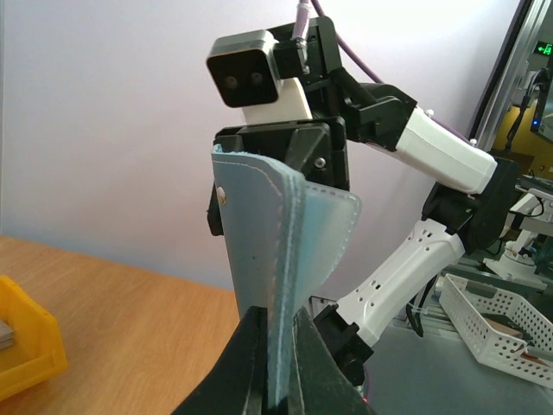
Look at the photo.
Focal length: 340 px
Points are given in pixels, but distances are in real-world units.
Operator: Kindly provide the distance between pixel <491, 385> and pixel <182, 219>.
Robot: I'd say 70.8 centimetres.
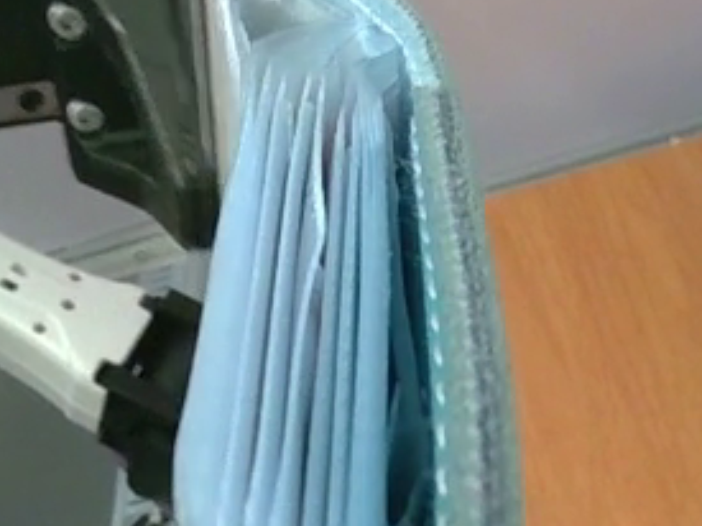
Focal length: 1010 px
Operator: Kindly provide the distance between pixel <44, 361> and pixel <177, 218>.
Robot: I'd say 33.9 centimetres.
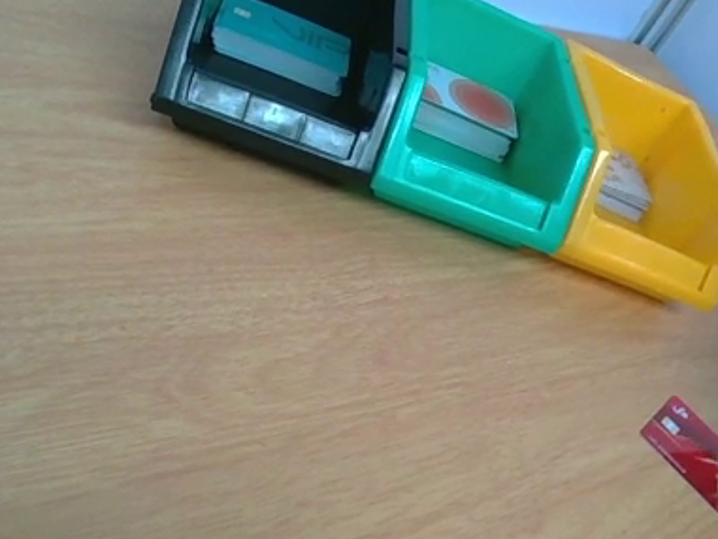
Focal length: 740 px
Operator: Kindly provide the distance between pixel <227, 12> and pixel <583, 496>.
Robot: I'd say 37.0 centimetres.
